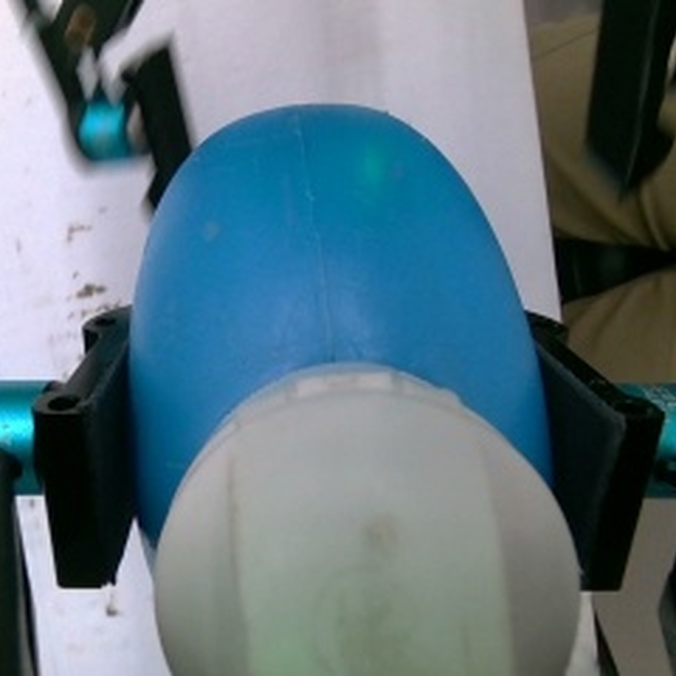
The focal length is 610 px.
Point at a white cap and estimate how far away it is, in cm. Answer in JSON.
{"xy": [367, 556], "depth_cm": 5.4}
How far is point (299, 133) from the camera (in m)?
0.09
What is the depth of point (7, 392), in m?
0.09
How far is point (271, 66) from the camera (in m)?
0.30
